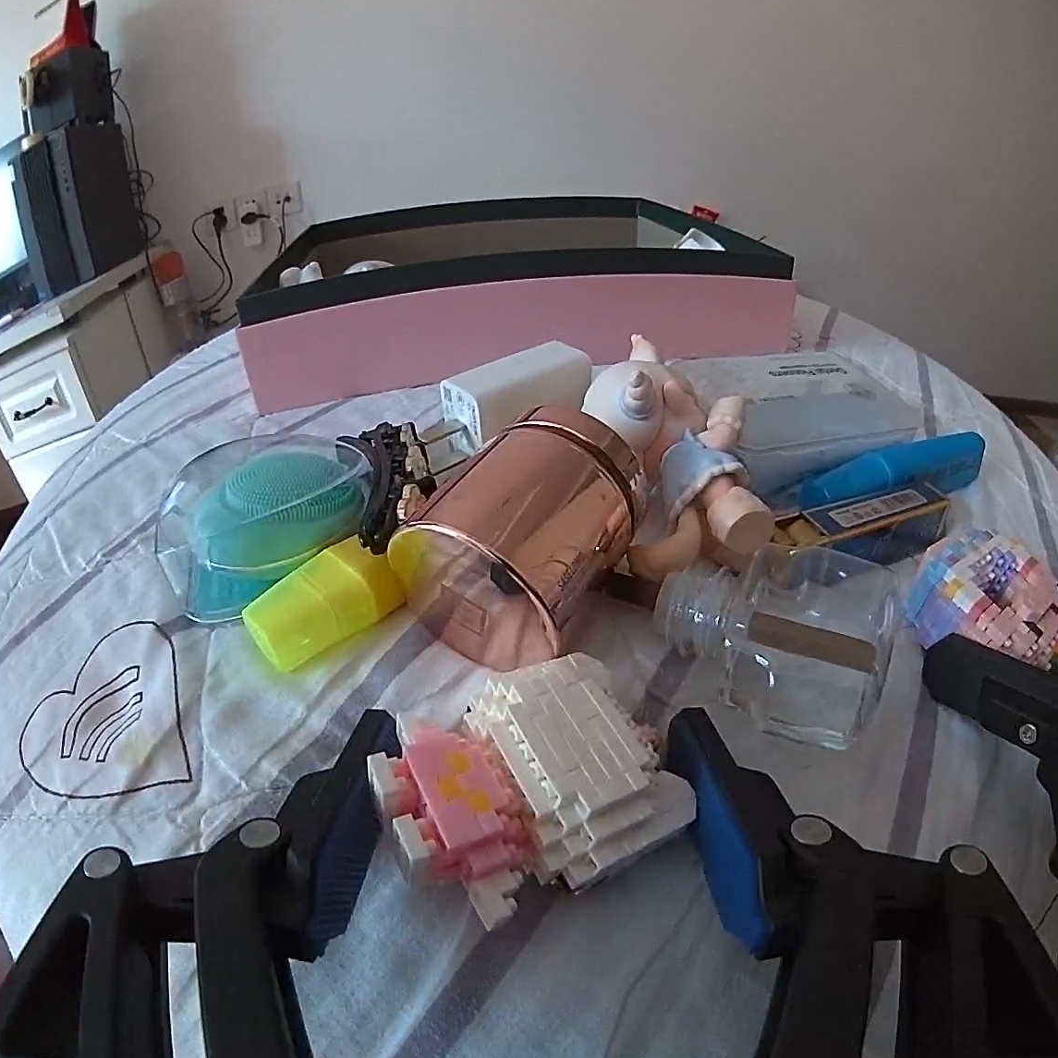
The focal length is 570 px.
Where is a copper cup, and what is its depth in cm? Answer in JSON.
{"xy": [504, 553], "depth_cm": 11.1}
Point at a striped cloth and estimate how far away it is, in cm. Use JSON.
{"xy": [590, 1032], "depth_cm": 7.4}
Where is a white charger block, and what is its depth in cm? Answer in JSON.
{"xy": [483, 398], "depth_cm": 17.3}
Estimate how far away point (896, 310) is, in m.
1.553
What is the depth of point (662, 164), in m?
1.187
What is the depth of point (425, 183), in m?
1.138
